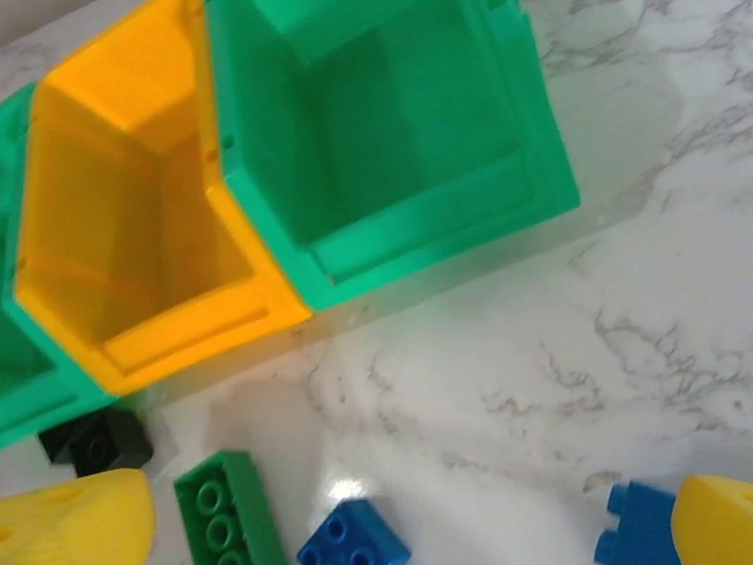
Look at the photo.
If the smaller blue brick at (354, 554) is tapped gently on its left side as the camera sees it, so it shifts a bit, are the blue lego at (640, 556) and the smaller blue brick at (354, 554) further apart or closer together afterwards?
Closer together.
From the camera's view, which way should the blue lego at (640, 556) be slid if it is meant to get closer to the smaller blue brick at (354, 554) sideways: left or right?
Left.
